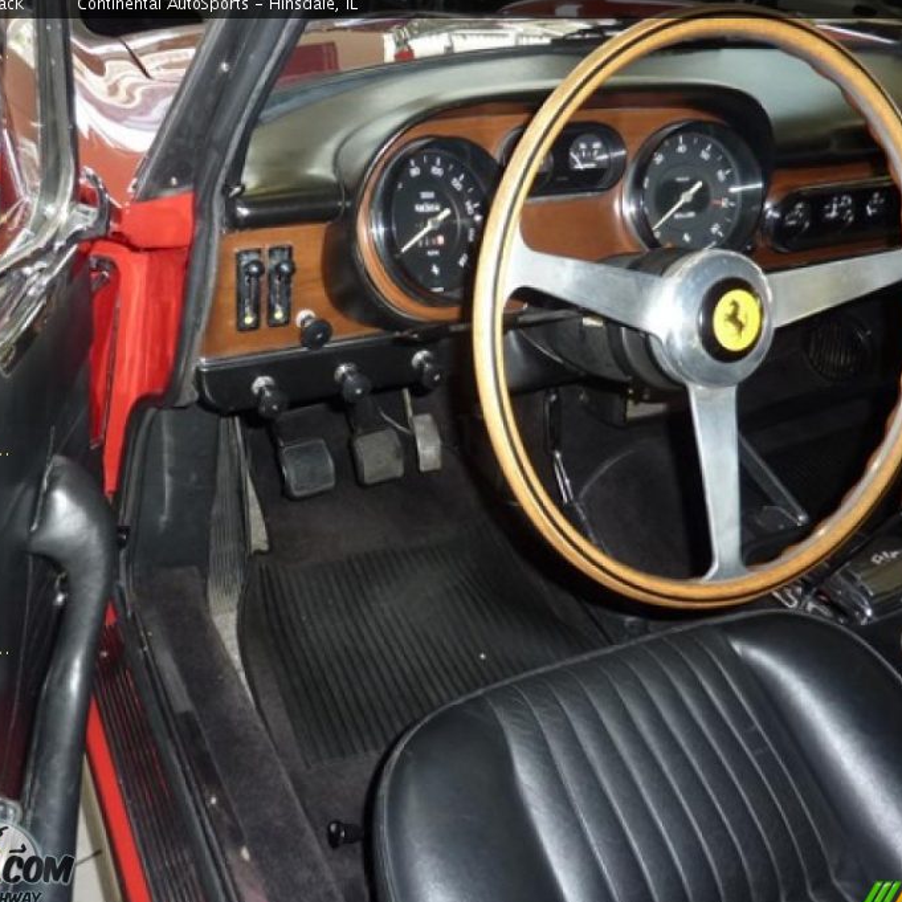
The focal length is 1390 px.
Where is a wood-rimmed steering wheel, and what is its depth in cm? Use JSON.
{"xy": [711, 309], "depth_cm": 89.9}
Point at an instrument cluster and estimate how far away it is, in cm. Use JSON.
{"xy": [579, 164], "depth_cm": 115.2}
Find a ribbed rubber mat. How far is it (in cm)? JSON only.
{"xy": [395, 636], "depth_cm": 144.4}
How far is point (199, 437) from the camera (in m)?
1.326
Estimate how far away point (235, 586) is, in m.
1.471
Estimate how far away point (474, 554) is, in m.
1.580
